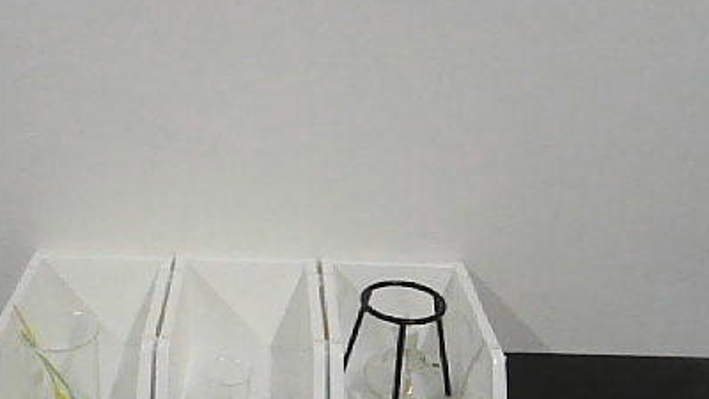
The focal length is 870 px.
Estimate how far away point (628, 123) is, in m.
0.883
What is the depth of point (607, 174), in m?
0.910
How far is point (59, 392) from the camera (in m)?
0.879
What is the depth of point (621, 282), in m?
0.957
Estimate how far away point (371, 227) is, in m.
0.936
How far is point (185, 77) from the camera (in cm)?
88.1
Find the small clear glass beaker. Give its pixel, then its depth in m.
(227, 378), 0.926 m
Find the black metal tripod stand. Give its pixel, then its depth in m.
(440, 300), 0.939 m
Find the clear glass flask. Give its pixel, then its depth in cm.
(417, 396), 89.0 cm
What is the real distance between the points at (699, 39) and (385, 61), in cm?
30.1
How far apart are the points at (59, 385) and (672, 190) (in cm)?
66.4
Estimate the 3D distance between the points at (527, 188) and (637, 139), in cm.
11.7
